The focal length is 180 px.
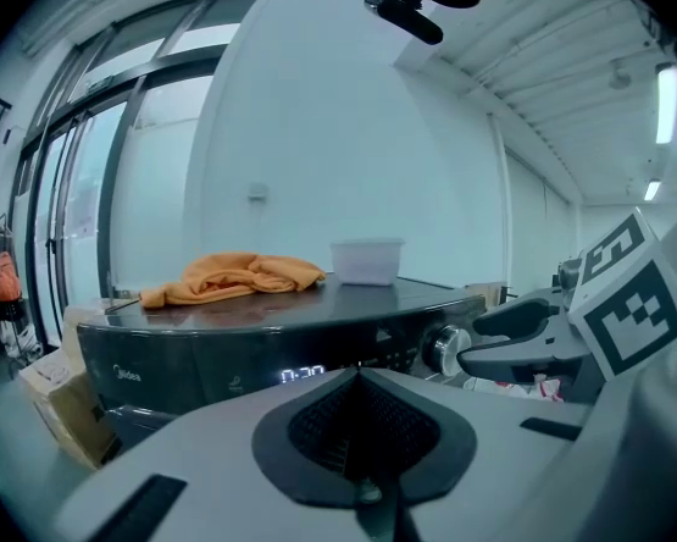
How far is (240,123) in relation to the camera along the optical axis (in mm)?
779

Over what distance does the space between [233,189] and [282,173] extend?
252 millimetres

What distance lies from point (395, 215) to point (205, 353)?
1057 millimetres

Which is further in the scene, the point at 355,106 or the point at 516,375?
the point at 355,106

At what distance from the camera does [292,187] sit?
876 mm

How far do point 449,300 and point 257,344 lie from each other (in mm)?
230

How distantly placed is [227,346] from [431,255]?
46.60 inches

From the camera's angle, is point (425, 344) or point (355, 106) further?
point (355, 106)

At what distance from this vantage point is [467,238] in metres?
1.158

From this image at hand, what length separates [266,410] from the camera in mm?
62

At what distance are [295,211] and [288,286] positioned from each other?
26.46 inches

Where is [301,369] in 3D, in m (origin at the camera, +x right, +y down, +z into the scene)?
(-0.035, 0.090, 0.157)

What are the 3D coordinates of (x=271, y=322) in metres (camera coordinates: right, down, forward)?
(-0.064, 0.048, 0.167)

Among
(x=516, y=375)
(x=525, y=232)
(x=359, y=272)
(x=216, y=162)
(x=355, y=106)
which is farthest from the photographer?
(x=525, y=232)

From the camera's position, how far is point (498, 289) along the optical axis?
1.230 metres

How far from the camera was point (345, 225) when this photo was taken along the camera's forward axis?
3.126 feet

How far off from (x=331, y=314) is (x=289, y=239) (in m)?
0.774

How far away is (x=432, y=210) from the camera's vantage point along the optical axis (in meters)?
1.065

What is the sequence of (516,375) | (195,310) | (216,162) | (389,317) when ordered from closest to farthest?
(516,375)
(389,317)
(195,310)
(216,162)

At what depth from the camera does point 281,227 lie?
884 mm

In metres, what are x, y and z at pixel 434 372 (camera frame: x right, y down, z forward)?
(0.123, 0.133, 0.201)

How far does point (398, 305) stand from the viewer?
0.209 m

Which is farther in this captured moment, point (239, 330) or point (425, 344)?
point (425, 344)
